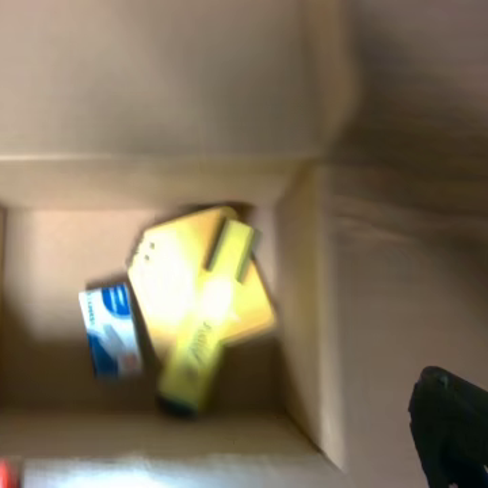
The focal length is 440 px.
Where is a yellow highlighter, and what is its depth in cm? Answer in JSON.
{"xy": [193, 361], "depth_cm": 25.3}
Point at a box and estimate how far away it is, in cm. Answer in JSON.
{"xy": [79, 115], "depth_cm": 21.1}
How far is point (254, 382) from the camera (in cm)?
27.9
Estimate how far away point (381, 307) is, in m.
0.289
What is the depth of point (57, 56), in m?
0.225
